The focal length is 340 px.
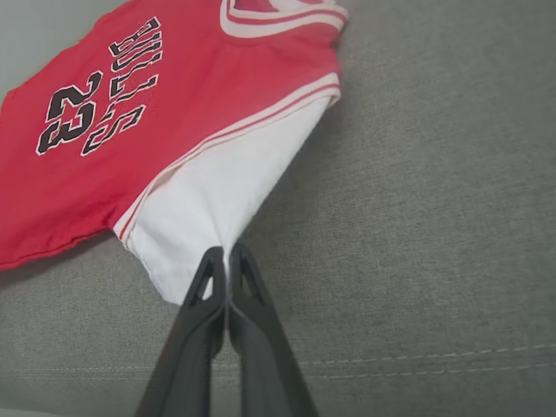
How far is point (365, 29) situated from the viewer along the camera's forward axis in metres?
0.20

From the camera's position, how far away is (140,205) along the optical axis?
190 millimetres

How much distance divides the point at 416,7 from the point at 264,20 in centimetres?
9.4

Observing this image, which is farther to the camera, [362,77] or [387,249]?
[362,77]

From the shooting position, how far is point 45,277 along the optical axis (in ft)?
0.78

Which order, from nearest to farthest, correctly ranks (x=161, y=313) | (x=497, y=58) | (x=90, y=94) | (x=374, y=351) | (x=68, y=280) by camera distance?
1. (x=374, y=351)
2. (x=497, y=58)
3. (x=161, y=313)
4. (x=68, y=280)
5. (x=90, y=94)

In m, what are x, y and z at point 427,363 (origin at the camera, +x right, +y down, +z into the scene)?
(0.056, 0.059, 0.133)

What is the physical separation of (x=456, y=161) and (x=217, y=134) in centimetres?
11.9

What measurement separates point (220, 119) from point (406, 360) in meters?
0.16

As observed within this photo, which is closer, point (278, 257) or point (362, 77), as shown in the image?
point (278, 257)

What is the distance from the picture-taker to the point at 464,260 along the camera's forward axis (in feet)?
0.45

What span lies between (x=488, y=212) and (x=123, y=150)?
0.22 m

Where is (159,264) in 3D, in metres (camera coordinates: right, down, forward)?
(-0.060, 0.028, 0.162)

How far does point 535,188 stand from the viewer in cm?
14.0

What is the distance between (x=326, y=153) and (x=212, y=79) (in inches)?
4.15

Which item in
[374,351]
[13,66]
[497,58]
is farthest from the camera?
[13,66]

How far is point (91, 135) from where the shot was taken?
0.896 feet

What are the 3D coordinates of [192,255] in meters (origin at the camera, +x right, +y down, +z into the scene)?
(-0.039, 0.021, 0.148)

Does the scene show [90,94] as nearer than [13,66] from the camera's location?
Yes

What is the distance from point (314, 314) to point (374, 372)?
32 mm

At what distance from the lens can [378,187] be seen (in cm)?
16.5

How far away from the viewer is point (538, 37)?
162 mm

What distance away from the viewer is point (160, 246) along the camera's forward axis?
0.545 feet
